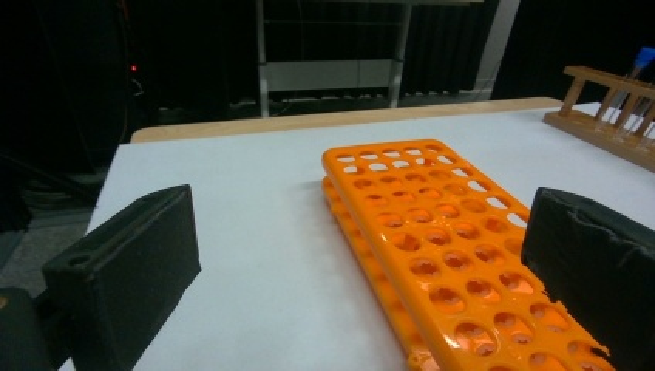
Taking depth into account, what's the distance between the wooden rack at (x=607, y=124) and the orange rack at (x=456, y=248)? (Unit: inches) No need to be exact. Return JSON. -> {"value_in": 18}
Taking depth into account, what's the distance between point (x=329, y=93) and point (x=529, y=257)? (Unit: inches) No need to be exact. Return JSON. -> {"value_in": 92}
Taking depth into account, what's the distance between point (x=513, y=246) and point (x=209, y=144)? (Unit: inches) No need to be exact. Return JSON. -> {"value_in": 13}
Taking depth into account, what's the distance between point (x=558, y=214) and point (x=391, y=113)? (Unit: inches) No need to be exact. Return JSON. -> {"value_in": 21}
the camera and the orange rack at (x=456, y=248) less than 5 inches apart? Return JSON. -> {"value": false}
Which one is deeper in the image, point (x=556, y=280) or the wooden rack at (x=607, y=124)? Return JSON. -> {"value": "wooden rack at (x=607, y=124)"}
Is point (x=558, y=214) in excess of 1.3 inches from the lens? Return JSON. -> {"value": true}
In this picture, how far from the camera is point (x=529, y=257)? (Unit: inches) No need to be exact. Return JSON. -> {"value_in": 3}
